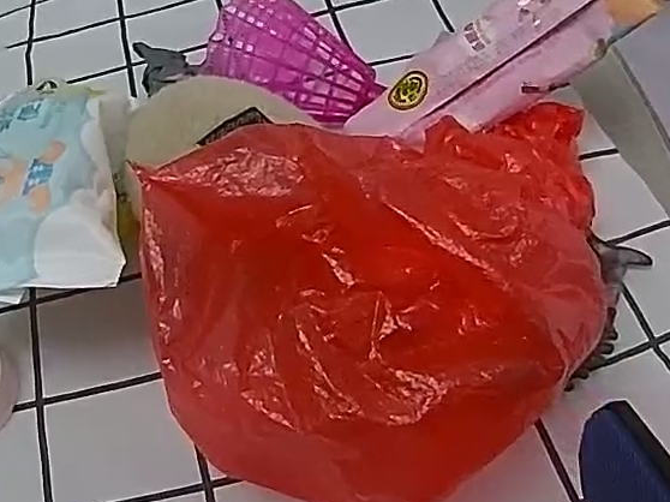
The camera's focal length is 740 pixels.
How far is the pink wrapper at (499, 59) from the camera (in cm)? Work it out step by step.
Actual size: about 3.3 cm
Endpoints: (470, 19), (528, 100)
Size in pixels = sqrt((528 - 470)^2 + (100 - 19)^2) = 100 px
Distance from the camera = focal length * actual size / size in pixels = 740 * 3.3 / 100 = 24.4 cm
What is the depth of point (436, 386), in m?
0.13
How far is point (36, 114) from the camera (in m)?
0.22
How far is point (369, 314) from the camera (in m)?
0.14
